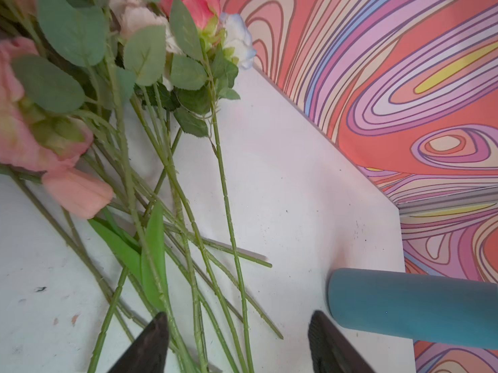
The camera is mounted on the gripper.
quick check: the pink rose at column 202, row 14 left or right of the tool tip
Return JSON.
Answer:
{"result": "left"}
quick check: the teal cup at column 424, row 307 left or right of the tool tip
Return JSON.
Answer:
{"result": "right"}
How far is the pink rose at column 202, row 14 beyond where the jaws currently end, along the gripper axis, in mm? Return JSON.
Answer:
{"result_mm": 258}
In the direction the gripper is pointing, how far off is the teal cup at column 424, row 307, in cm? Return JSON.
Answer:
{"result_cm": 14.9}
